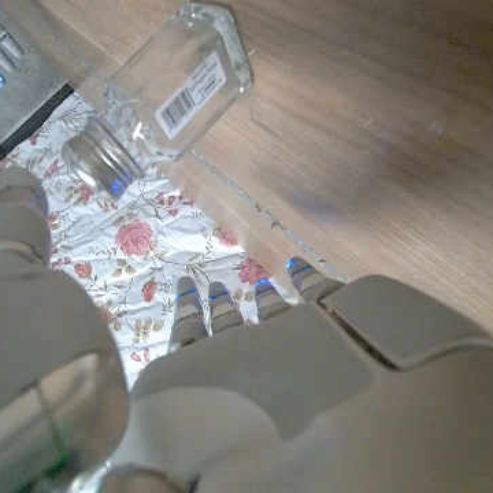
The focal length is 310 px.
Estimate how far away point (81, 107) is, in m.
0.830
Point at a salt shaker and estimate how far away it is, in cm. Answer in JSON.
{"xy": [182, 80], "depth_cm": 13.5}
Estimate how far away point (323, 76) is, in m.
0.125
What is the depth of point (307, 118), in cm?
15.3
